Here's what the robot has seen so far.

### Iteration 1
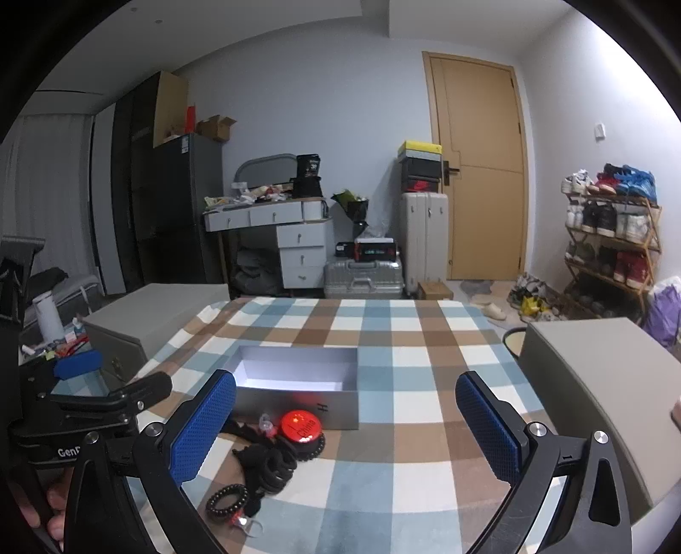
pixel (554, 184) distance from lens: 4.8ft.
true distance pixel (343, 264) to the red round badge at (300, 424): 4.3ft.
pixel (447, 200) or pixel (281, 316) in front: Pixel (281, 316).

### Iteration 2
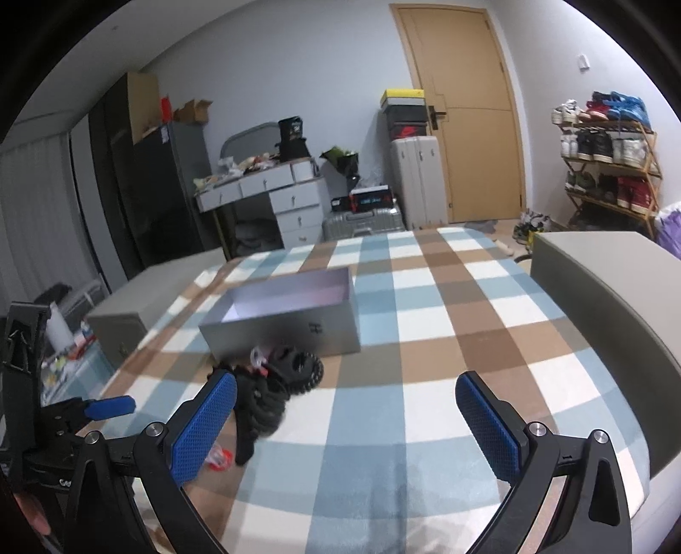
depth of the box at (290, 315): 0.9ft.
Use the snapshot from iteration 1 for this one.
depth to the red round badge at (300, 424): 0.8ft.
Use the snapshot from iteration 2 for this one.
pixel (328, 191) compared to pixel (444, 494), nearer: Pixel (444, 494).

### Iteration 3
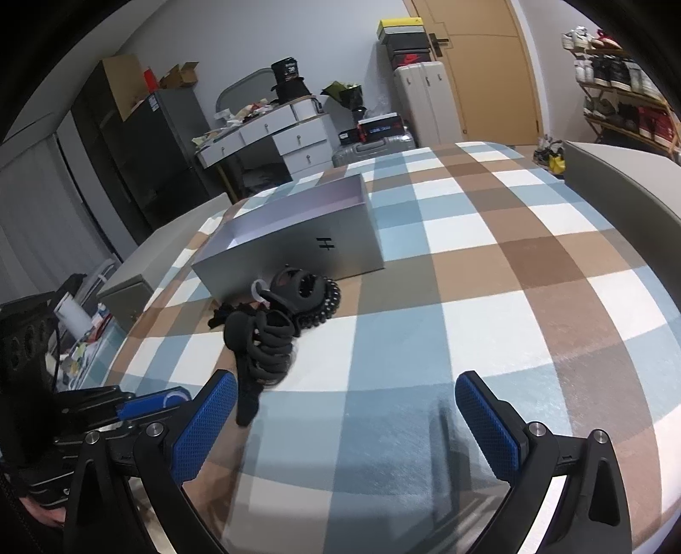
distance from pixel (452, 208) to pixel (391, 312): 0.5ft.
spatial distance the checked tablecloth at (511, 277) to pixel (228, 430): 0.8ft.
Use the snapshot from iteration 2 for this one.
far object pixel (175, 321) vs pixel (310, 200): Pixel (310, 200).

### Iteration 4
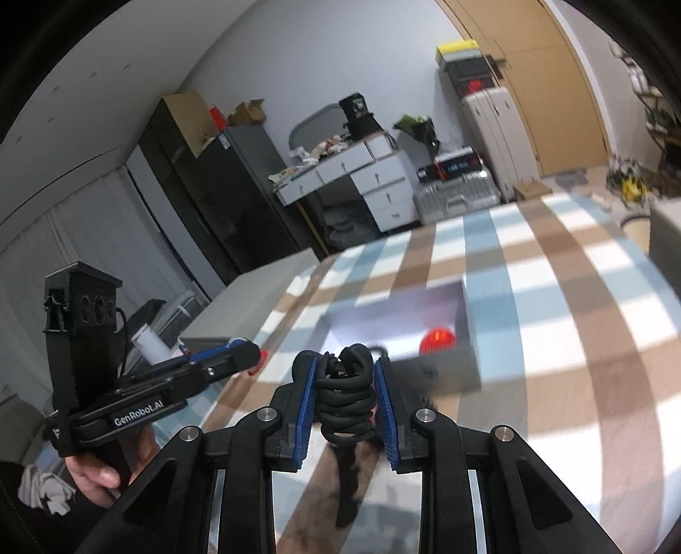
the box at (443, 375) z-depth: 0.7ft.
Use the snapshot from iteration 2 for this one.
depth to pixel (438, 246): 1.7ft.

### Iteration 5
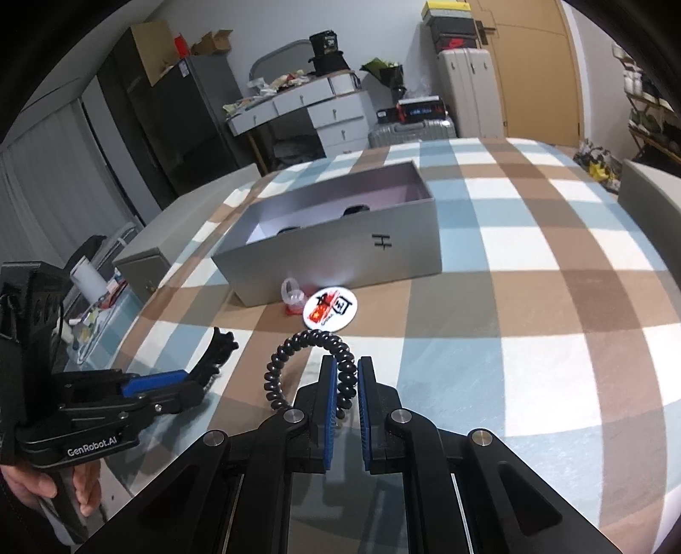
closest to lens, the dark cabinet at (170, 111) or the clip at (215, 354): The clip.
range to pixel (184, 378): 0.5ft.
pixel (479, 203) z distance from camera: 0.8ft.

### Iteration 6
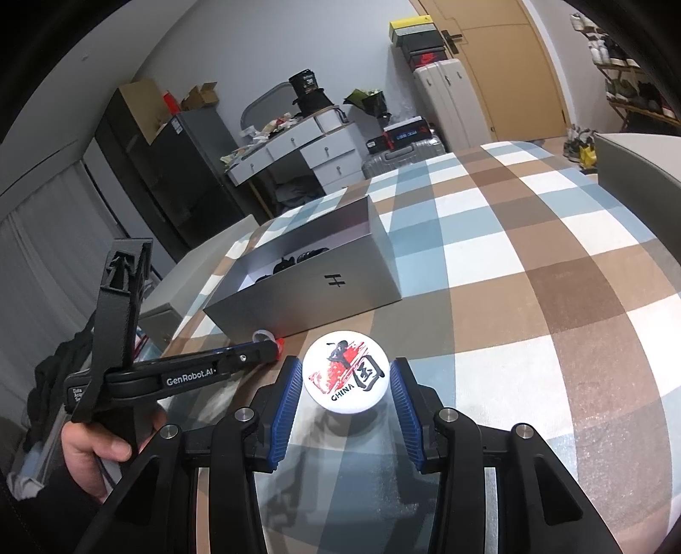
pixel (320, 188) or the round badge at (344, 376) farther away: Pixel (320, 188).
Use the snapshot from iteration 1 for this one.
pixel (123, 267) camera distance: 6.7ft.
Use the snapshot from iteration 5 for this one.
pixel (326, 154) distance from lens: 5.1ft.
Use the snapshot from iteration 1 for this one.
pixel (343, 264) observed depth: 5.0ft.
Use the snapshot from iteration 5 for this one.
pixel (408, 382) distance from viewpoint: 0.5ft.
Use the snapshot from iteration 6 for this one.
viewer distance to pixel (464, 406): 0.4ft.
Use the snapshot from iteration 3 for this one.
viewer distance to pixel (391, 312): 0.6ft.
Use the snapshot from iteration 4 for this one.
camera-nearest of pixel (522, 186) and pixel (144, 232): Pixel (522, 186).
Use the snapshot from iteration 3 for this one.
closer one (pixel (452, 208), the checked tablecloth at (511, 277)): The checked tablecloth at (511, 277).
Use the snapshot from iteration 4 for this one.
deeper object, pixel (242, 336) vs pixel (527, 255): Pixel (242, 336).
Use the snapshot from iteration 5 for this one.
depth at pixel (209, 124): 4.7ft.
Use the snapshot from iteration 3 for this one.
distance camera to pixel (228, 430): 0.5ft.
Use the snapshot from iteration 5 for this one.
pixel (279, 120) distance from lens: 5.8ft.
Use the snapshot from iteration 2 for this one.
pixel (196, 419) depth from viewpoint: 0.2ft.
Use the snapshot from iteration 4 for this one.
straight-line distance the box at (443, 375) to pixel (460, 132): 6.5ft.
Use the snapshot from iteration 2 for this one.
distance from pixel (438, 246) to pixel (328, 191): 5.5ft.
